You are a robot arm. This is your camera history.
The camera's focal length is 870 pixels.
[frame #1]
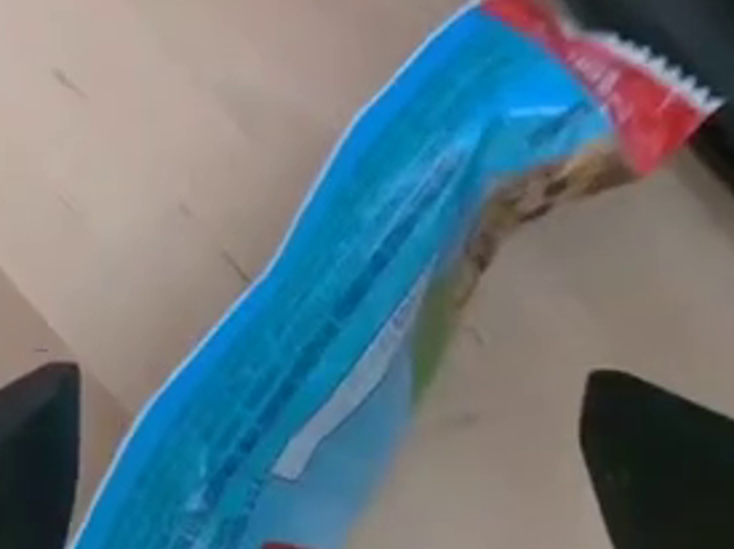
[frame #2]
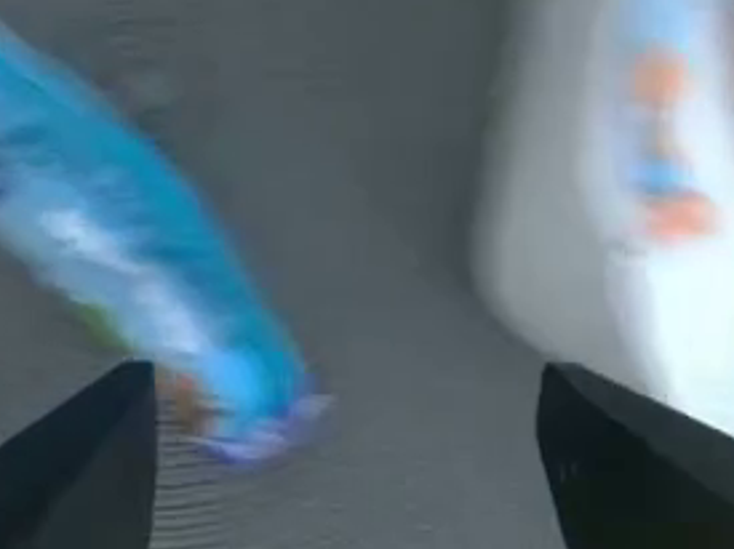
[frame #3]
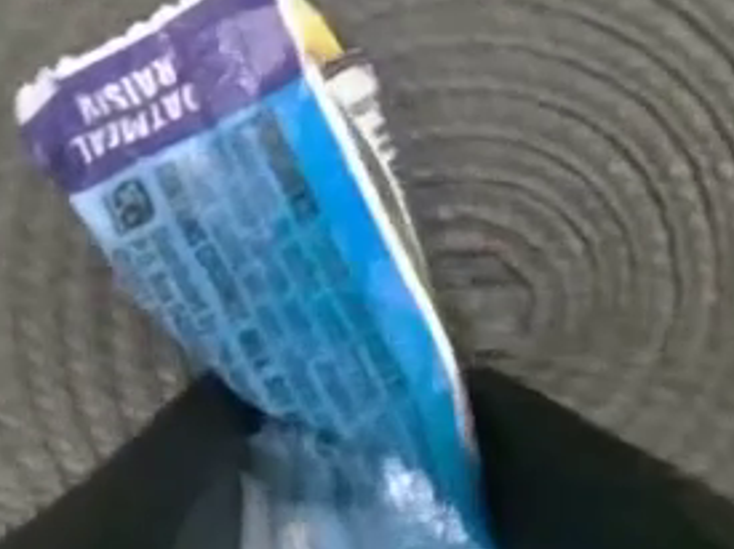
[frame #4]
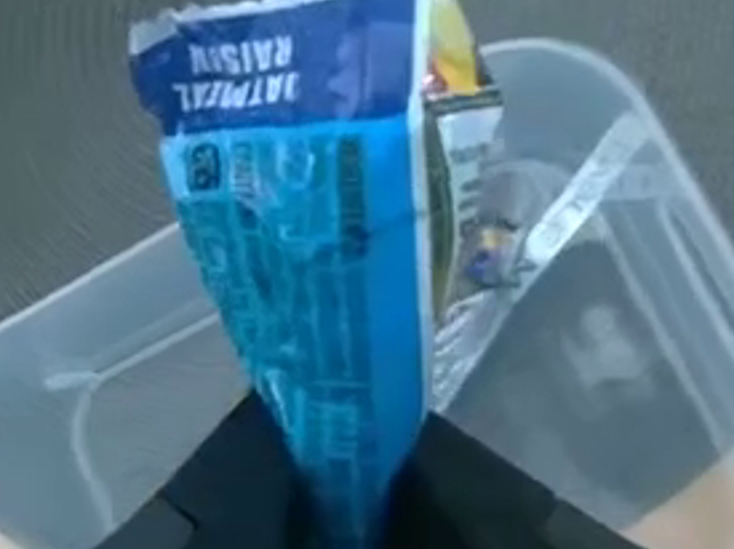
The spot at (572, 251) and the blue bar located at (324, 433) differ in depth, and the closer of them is the blue bar located at (324, 433).
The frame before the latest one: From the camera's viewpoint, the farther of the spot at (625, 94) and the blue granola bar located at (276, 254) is the spot at (625, 94).
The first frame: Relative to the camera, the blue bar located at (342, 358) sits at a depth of 4.7 inches.
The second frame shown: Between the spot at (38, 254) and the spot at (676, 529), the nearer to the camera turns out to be the spot at (676, 529).
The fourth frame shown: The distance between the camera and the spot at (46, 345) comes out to 10.9 inches.
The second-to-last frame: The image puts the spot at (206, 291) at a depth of 3.2 inches.
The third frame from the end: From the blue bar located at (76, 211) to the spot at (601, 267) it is 4.3 inches.
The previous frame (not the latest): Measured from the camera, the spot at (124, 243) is 3.2 inches away.
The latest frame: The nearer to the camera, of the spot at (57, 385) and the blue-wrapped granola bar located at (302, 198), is the blue-wrapped granola bar located at (302, 198).
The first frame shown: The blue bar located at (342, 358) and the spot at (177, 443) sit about 1.1 inches from each other.
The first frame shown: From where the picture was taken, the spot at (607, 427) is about 4.3 inches away.
